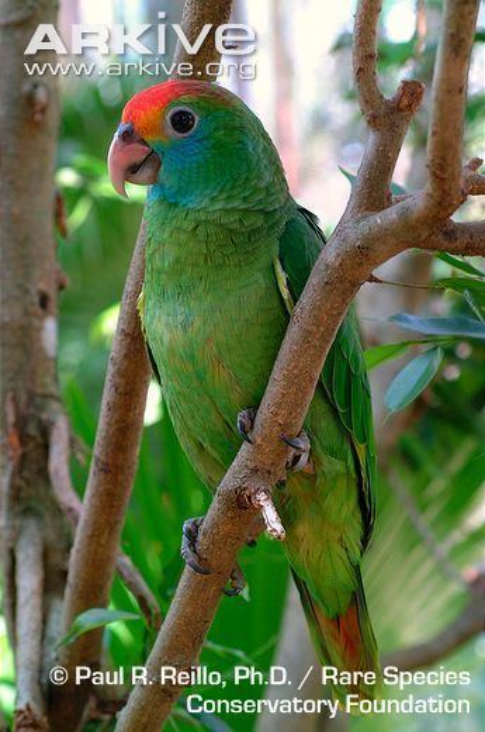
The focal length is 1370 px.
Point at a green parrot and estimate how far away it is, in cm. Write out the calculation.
Pixel: (243, 330)
Opposite edges: (163, 85), (370, 693)
Apparent size = √((370 − 163)² + (693 − 85)²) = 642 px
Actual size ≈ 33.0 cm
Depth = focal length × actual size ÷ apparent size = 1370 × 33.0 ÷ 642 = 70.4 cm
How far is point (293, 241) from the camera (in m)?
0.685
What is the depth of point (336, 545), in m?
0.745
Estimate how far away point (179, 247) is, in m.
0.695
